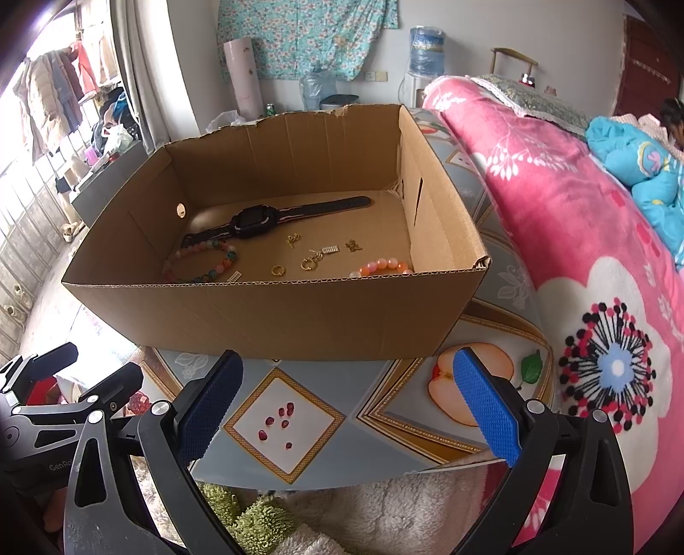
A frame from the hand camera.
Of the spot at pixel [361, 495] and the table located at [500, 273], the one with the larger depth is the table located at [500, 273].
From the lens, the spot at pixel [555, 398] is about 144 millimeters away.
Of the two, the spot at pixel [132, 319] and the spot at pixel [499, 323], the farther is the spot at pixel [499, 323].
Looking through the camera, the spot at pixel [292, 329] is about 140 millimeters away.
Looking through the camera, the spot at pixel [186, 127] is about 1314 millimeters away.
